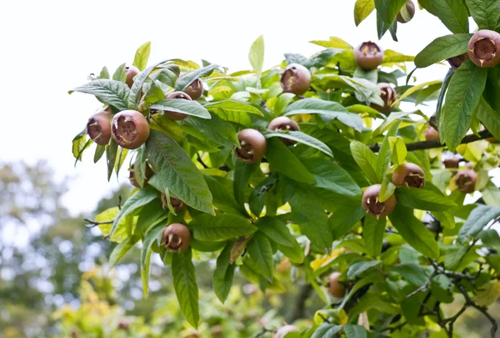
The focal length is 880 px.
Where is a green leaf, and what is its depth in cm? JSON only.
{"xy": [462, 102], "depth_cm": 87.6}
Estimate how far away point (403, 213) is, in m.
1.048
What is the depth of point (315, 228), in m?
1.041
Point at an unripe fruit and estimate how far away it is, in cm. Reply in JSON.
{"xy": [130, 128], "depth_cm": 90.0}
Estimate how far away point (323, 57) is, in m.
1.210
